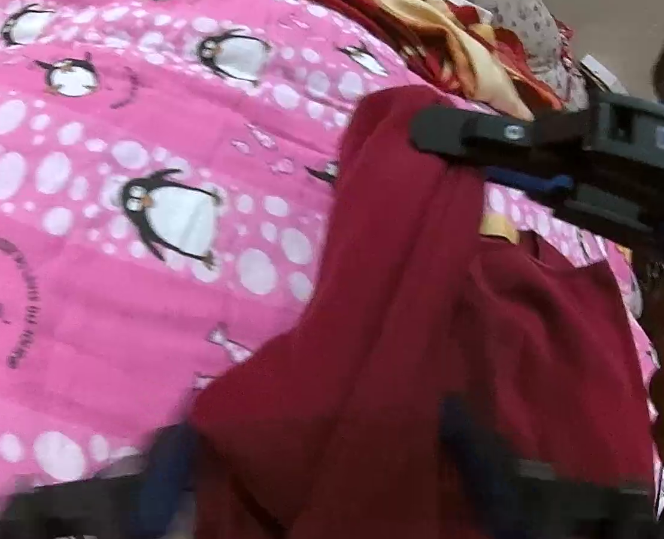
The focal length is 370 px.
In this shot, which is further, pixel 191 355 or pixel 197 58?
pixel 197 58

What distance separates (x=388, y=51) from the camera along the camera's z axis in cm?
31.1

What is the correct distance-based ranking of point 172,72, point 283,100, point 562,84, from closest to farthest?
point 172,72, point 283,100, point 562,84

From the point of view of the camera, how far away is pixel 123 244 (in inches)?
5.39

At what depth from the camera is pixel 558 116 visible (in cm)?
8.0

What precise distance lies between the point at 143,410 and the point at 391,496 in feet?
0.289

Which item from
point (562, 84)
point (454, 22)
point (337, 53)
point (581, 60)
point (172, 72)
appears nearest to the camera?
point (172, 72)

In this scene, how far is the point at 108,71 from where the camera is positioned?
168mm

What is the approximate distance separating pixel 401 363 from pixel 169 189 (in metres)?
0.132

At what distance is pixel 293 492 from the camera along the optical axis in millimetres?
98

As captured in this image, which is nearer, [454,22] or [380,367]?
[380,367]

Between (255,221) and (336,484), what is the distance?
130mm

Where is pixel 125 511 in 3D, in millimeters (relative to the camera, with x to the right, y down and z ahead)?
(-44, 51, 56)

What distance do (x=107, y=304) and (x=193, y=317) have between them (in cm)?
3.6

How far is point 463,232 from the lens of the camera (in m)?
0.116

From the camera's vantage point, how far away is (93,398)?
102mm

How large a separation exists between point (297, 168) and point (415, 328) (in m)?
0.144

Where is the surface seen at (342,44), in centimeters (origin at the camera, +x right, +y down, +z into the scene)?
(1.0, -19.3, 27.2)

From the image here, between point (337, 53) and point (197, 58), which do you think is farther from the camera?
point (337, 53)

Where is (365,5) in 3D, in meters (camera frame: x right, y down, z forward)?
(0.035, -0.271, 0.302)

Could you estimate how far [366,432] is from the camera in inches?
3.85

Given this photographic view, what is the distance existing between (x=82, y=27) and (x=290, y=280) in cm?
23.7

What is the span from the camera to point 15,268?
10.3 cm
